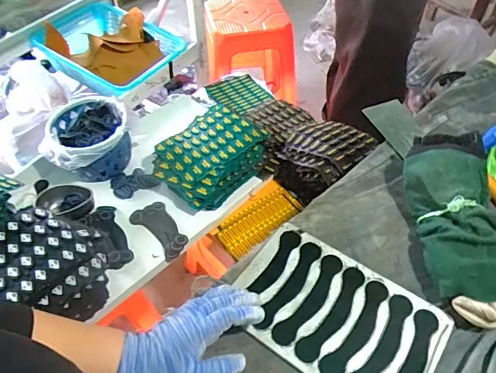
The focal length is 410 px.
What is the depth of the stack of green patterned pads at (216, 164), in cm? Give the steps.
Edges: (171, 190), (252, 123)
Real span ≈ 23.4 cm
Span in pixels = √((252 - 171)² + (190 - 123)²) = 105 px
Depth = focal length × real span / span in pixels = 410 × 23.4 / 105 = 91.4 cm
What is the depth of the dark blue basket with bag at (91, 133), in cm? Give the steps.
Edges: (39, 145), (131, 144)
Real span ≈ 20.8 cm
Span in pixels = √((131 - 39)² + (145 - 144)²) = 92 px
Depth = focal length × real span / span in pixels = 410 × 20.8 / 92 = 92.7 cm
